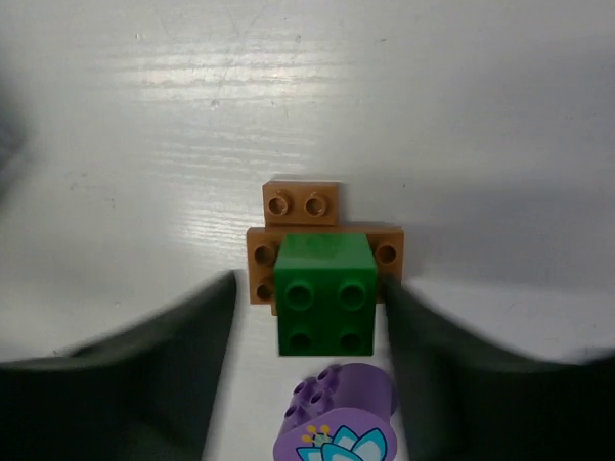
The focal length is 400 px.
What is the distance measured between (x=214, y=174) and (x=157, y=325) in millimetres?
103

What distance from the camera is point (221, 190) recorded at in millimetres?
187

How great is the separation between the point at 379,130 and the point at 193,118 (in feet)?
0.268

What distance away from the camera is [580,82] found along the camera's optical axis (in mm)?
141

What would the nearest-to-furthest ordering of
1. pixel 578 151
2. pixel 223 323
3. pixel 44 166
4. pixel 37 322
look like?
pixel 223 323, pixel 578 151, pixel 44 166, pixel 37 322

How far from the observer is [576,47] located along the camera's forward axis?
138mm

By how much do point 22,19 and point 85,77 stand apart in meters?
0.036

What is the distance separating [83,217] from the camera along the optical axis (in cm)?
20.9

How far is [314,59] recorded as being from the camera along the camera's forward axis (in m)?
0.160

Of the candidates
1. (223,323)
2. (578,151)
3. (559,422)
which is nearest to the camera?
(559,422)

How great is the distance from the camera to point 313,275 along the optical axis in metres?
0.128

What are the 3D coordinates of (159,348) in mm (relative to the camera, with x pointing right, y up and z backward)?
(-30, -23, -81)

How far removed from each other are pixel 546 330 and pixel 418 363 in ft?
0.390

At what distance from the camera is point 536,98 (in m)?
0.146

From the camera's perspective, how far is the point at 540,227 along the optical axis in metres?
0.160

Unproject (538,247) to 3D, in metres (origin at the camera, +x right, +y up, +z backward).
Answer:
(0.097, -0.007, -0.163)

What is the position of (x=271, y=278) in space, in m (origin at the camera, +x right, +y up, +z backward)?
(-0.014, -0.020, -0.164)

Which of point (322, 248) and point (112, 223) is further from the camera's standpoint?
point (112, 223)

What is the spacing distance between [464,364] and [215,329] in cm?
7.5

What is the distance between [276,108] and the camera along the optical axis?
0.556 feet

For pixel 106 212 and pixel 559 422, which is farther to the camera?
pixel 106 212

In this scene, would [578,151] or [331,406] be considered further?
[331,406]

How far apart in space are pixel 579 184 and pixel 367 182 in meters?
0.083
